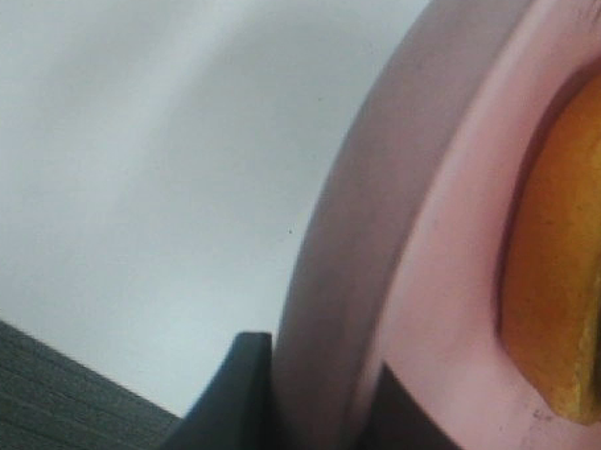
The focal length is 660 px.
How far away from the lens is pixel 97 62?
24.3 cm

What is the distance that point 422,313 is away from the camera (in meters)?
0.139

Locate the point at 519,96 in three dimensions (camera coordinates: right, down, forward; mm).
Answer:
(47, -28, 142)

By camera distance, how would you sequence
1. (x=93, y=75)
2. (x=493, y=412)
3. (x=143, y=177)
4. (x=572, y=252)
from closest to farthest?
1. (x=572, y=252)
2. (x=493, y=412)
3. (x=93, y=75)
4. (x=143, y=177)

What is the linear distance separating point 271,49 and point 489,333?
6.93 inches

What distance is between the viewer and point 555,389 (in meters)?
0.152

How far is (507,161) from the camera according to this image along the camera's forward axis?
0.148 metres

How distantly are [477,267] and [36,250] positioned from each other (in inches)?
6.69

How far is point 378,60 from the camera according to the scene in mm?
336

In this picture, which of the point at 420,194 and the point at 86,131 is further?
the point at 86,131

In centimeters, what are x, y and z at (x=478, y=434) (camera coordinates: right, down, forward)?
(4.4, 5.2, 16.5)

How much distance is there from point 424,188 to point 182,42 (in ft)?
0.684

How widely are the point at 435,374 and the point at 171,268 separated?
16.6 centimetres

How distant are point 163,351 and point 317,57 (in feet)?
0.503

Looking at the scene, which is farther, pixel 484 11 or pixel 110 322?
pixel 110 322

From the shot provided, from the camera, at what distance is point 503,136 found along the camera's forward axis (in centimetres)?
14.3

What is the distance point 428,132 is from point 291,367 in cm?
3.5

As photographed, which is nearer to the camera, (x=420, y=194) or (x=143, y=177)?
(x=420, y=194)

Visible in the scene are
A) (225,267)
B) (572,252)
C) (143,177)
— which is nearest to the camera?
(572,252)

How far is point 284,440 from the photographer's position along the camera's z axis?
89mm

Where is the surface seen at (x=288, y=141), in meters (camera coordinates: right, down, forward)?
(-0.006, -0.040, 0.312)

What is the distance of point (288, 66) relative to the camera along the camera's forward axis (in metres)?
0.299

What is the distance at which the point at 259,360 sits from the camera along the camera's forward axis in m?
0.102
